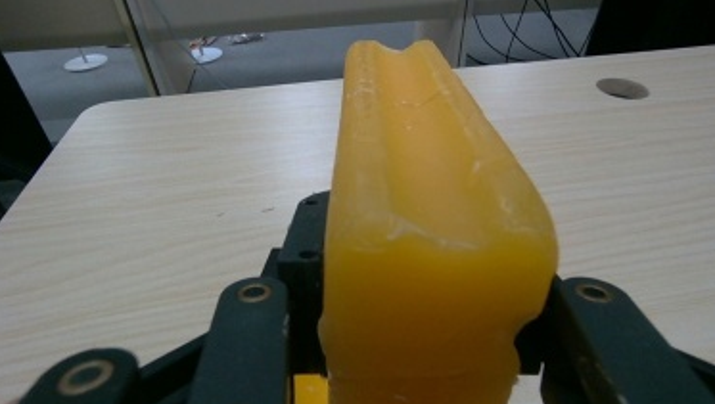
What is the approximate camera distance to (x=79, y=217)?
29.5 centimetres

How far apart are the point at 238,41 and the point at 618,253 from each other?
2.442 m

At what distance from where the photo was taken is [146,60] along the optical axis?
5.211 feet

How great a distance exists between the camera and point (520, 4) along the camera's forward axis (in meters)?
1.639

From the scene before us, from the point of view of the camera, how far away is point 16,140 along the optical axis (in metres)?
1.071

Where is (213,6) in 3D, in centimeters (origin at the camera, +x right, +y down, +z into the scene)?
(-52.7, -71.7, 151.6)

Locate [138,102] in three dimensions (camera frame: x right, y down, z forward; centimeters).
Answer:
(-22.5, -10.3, 42.9)

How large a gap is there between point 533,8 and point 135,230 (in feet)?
5.903

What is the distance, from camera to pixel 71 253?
26.8 cm

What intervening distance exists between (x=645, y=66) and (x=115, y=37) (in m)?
1.670

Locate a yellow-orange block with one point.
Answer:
(432, 244)

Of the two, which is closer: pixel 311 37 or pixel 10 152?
pixel 10 152

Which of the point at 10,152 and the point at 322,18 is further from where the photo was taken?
the point at 322,18

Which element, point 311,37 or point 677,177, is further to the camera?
point 311,37

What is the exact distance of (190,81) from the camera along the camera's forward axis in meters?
1.955

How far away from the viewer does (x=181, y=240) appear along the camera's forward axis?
27.6cm

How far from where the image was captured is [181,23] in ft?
5.058

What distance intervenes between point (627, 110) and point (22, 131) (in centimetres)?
129.7
